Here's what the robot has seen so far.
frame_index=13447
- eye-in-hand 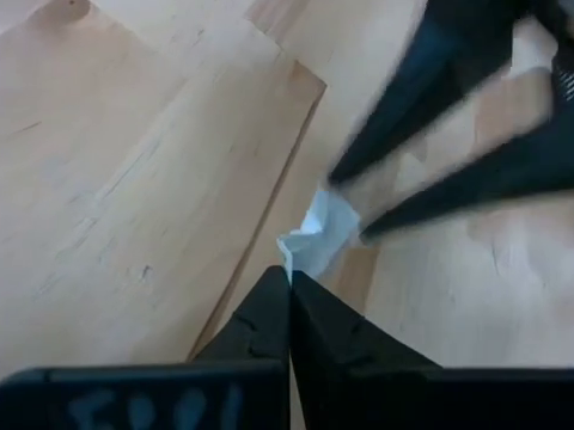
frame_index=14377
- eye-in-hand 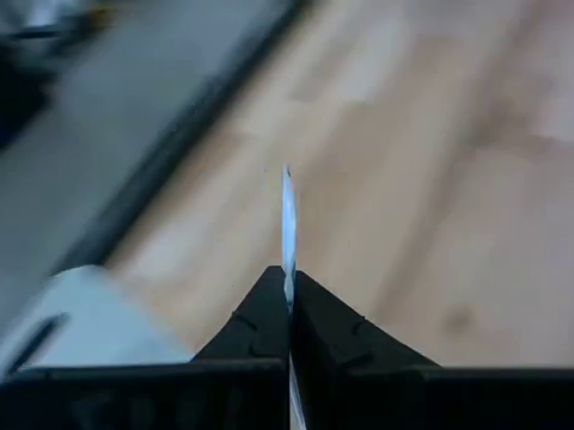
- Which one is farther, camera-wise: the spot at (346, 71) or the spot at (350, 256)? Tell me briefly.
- The spot at (346, 71) is the more distant one.
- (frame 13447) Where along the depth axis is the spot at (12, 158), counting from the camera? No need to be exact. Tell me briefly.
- 8 centimetres, roughly.
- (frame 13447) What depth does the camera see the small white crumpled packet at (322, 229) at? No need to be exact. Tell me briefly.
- Depth: 13 centimetres.
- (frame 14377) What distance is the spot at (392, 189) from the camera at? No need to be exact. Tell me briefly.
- It's about 31 centimetres away.
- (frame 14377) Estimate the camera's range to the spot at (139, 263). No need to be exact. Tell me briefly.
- Estimated at 34 centimetres.
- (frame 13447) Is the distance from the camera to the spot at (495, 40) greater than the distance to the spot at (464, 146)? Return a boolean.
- false
